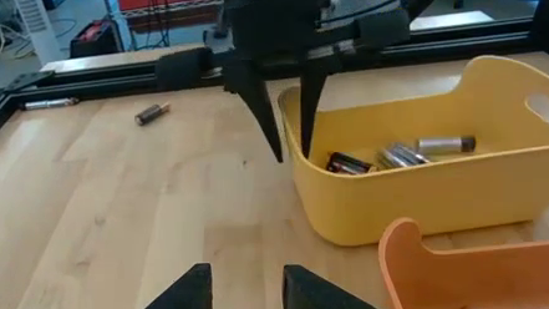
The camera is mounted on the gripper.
Sweeping sideways from the photo's centre, which direction gets you to the edge without ever passing the orange tray near (517,279), left or right? Return JSON.
=> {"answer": "left"}
If the left half of the photo were blacked out, could you still see the small dark battery near (154,111)? Return JSON.
=> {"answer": "no"}
